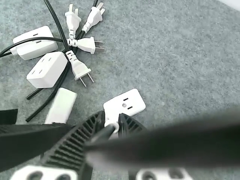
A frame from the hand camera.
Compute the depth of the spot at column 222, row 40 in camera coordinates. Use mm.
304 millimetres
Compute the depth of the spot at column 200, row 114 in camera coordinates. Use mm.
249 millimetres
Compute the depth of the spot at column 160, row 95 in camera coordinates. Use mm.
251 millimetres
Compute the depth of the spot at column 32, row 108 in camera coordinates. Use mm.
219 millimetres
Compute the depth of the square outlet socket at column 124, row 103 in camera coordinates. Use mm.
219 millimetres
